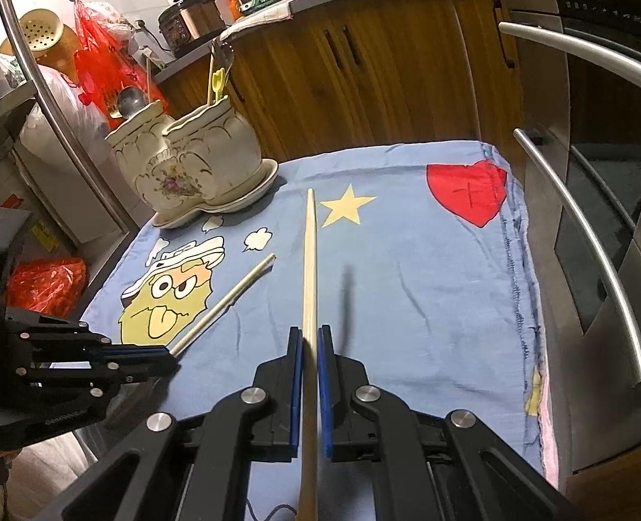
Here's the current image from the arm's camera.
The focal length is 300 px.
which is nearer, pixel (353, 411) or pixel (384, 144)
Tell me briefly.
Looks like pixel (353, 411).
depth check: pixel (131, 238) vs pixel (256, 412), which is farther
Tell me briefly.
Pixel (131, 238).
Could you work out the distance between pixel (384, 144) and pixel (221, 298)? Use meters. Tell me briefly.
It's about 1.029 metres.
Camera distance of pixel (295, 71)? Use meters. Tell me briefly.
That's 0.922 metres.
